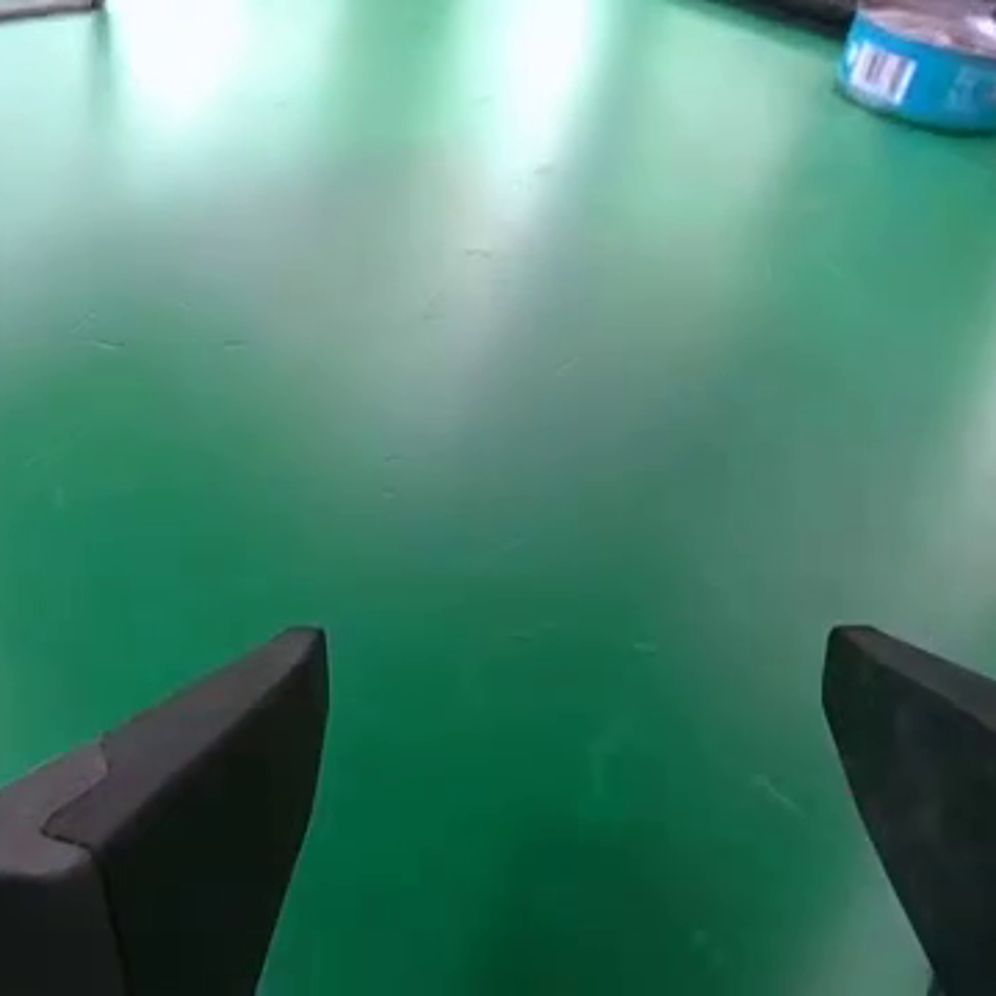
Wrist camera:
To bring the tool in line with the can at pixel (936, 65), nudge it right.
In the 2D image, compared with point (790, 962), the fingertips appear higher.
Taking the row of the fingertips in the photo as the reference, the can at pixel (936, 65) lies above it.
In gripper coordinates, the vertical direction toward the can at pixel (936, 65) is up.
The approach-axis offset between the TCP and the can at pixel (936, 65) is 32.7 centimetres.
